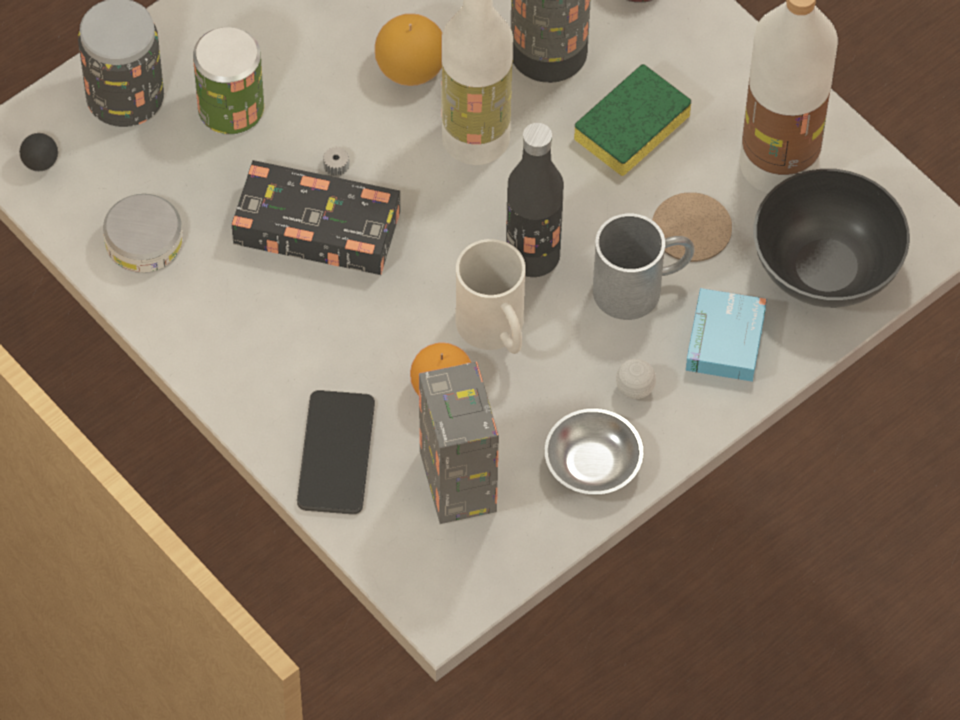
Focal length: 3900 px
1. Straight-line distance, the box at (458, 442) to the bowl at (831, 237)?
About 2 ft
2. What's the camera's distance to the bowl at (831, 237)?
About 14 ft
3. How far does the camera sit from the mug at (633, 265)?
About 14 ft
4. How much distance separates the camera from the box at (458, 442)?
About 13 ft
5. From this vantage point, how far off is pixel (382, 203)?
About 14 ft
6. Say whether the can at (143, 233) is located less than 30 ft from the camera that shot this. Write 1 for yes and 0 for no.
1
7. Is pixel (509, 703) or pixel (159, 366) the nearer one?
Pixel (159, 366)
